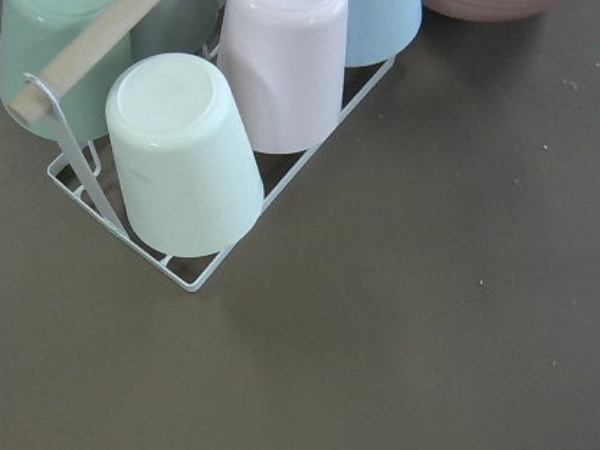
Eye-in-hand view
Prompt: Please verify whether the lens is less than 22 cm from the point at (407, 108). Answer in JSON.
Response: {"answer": false}

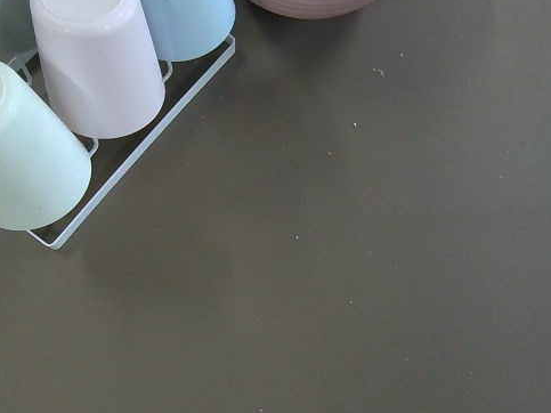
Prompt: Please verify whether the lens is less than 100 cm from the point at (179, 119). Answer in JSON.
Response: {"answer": true}

